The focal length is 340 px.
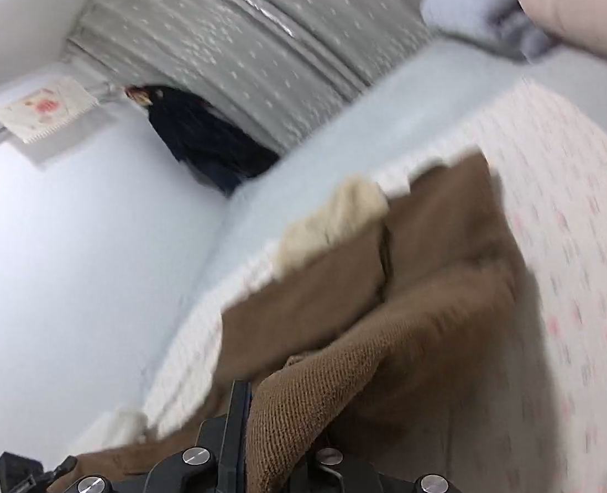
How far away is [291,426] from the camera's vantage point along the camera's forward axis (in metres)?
0.080

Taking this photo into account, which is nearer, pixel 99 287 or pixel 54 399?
pixel 54 399

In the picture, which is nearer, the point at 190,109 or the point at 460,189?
the point at 460,189

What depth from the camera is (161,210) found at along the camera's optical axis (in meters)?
2.081

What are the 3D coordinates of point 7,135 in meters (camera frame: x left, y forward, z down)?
(1.797, 1.469, -0.811)

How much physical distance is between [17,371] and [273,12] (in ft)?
8.385

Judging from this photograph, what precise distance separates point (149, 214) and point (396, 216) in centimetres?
187.6

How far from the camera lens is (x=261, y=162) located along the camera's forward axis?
8.020ft

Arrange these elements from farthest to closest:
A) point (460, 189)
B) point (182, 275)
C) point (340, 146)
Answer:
point (182, 275), point (340, 146), point (460, 189)

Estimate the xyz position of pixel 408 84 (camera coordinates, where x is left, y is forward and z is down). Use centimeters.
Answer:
(-37.1, 105.5, -56.7)

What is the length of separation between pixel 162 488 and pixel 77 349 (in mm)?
1709

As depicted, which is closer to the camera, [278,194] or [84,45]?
[278,194]

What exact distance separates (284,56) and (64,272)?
76.15 inches

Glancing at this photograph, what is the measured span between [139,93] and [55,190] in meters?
1.070

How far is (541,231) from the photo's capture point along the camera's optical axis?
0.311m

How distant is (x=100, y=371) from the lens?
1371 millimetres

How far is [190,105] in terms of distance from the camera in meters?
2.246

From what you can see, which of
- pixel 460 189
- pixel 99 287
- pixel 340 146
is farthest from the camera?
pixel 99 287

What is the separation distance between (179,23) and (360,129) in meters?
1.884

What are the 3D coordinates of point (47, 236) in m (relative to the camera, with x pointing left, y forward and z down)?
(1.353, 1.460, -0.110)

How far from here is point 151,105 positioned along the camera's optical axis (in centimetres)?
225.0

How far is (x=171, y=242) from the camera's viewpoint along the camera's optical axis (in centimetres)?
202.7

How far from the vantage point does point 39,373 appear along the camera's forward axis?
44.47 inches
